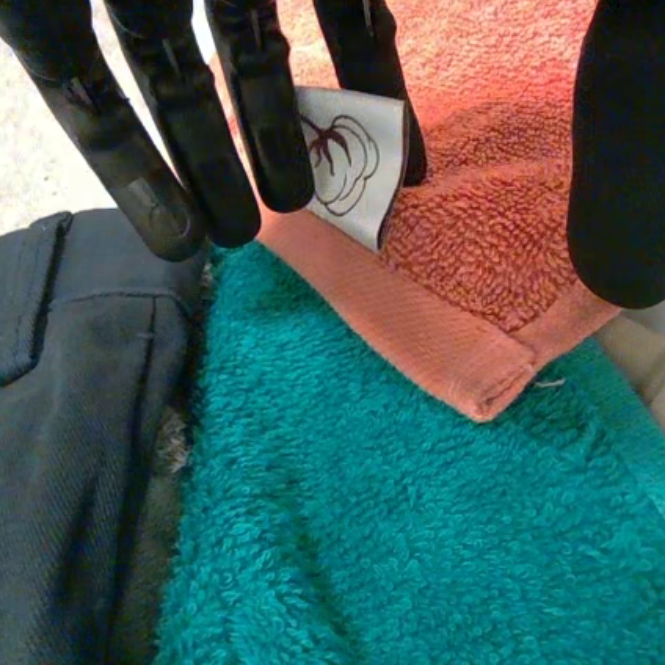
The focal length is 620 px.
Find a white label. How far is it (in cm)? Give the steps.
Location: (347, 165)
Endpoints: (351, 91), (351, 236)
Apparent size = 236 - 91 = 145 px
True size ≈ 3.2 cm
Distance from the camera = focal length · true size / apparent size = 620 · 3.2 / 145 = 13.7 cm
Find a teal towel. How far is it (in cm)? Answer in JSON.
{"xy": [389, 541], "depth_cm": 10.1}
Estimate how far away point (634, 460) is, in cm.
9.3
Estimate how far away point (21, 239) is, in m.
0.17
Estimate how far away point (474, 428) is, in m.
0.11
